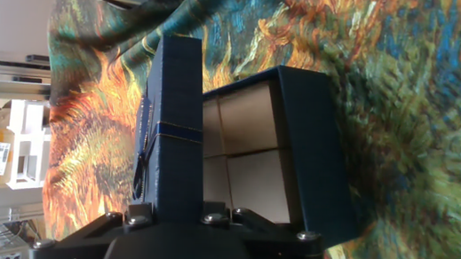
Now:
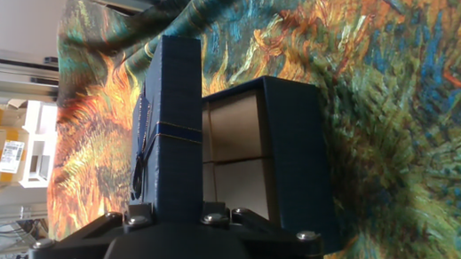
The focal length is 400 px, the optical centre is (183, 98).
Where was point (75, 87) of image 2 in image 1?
[69, 84]
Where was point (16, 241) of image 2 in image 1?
[4, 244]
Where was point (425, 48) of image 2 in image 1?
[439, 32]
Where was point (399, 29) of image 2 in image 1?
[412, 14]
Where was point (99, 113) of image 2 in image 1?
[95, 110]
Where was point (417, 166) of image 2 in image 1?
[436, 150]
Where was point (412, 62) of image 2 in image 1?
[427, 46]
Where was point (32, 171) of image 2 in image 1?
[19, 172]
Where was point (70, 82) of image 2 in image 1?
[63, 79]
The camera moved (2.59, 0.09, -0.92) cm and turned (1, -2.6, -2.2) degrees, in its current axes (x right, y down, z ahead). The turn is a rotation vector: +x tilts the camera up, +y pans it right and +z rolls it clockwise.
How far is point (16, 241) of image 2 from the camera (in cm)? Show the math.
Match in image 1: (4, 244)
Lens distortion: small
Corrected for the turn = (4, 244) rotated by (-1, 2.6, 2.2) degrees = (19, 242)
Disparity in x = 19 − 16 = 3 px, too small to triangulate
Estimated depth ≈ 288.2 cm
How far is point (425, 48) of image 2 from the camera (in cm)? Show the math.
Match in image 1: (439, 32)
Lens distortion: small
Corrected for the turn = (439, 32) rotated by (-1, 2.6, 2.2) degrees = (467, 48)
Disparity in x = 467 − 425 = 42 px
Pixels from centre = 467 − 183 = 284 px
Depth = (focal length × move right − pixels from centre × move ahead) ÷ disparity = (400 × 2.59 − 284 × (-0.92)) ÷ 42 = (1036 − (-261.28)) ÷ 42 = 1297.28 ÷ 42 = 30.9 cm
